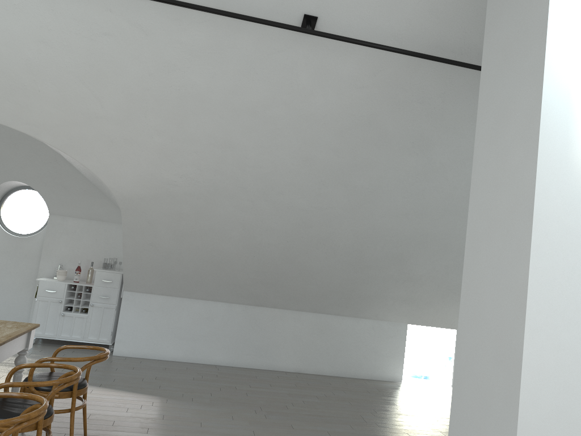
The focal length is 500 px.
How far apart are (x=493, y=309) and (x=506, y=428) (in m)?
0.67

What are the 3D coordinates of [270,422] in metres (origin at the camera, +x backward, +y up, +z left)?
(-5.11, -2.23, 0.20)

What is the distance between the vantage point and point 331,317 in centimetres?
776

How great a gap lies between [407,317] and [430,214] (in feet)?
8.06

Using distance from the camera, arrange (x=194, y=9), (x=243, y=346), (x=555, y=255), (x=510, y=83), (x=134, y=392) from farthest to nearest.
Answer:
(x=243, y=346)
(x=134, y=392)
(x=194, y=9)
(x=510, y=83)
(x=555, y=255)

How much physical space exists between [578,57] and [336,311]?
17.8ft

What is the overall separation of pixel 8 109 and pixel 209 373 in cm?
409

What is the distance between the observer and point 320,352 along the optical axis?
7687mm

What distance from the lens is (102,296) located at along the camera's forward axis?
24.1 feet

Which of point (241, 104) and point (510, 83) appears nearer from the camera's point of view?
point (510, 83)

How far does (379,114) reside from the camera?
493 cm

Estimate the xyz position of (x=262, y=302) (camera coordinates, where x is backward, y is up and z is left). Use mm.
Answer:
(-7491, -1488, 410)

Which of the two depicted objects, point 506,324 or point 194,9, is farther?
point 194,9

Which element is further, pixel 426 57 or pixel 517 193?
pixel 426 57

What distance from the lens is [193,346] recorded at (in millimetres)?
7345

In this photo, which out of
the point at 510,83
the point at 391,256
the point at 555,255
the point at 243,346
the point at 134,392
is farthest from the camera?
the point at 243,346

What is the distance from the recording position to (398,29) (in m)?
4.27

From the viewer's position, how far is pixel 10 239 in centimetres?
779

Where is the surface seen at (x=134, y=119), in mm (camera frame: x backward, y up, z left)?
(-4952, 821, 1539)

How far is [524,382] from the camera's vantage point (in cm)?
275

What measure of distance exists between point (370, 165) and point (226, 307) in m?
3.37

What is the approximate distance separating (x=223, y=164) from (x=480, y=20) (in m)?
2.84

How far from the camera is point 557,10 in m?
3.01
